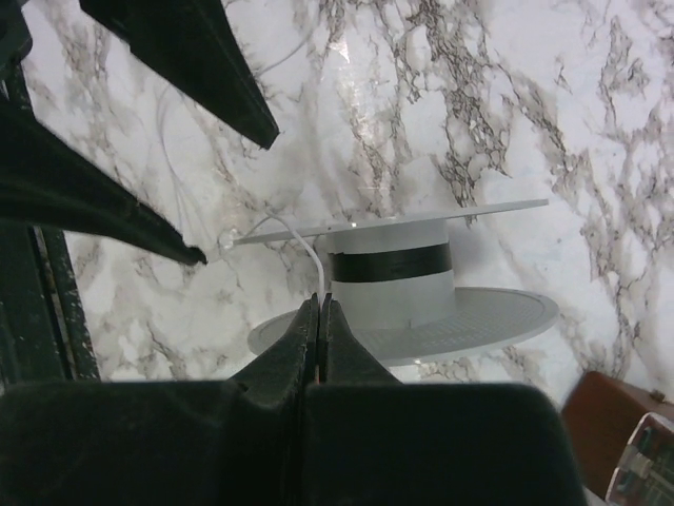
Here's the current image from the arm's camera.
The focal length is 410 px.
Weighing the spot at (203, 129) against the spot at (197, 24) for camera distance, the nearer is the spot at (197, 24).
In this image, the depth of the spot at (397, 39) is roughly 36.9 cm.
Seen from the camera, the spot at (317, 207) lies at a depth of 38.1 cm.
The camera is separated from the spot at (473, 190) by 37.3 cm.
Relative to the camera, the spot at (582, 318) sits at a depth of 37.4 cm.
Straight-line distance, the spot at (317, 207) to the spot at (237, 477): 34.5 cm.
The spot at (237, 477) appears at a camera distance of 4.3 cm.
